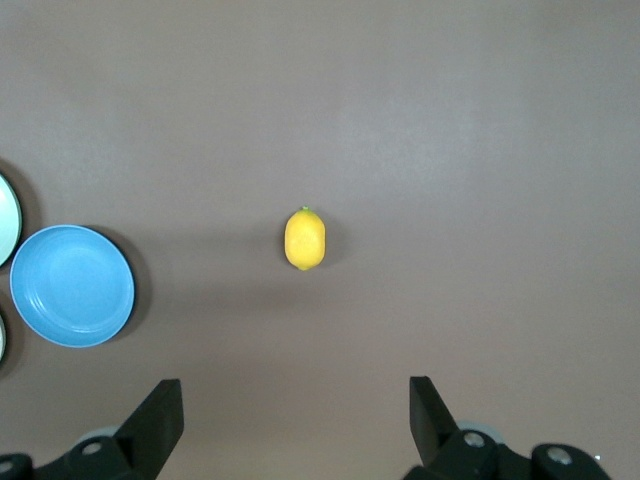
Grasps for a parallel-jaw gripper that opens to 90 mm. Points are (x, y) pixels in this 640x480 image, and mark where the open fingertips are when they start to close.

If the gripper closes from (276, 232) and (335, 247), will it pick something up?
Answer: Yes

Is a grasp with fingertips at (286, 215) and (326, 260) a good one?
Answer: Yes

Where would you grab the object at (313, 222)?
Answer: [[279, 238], [331, 238]]

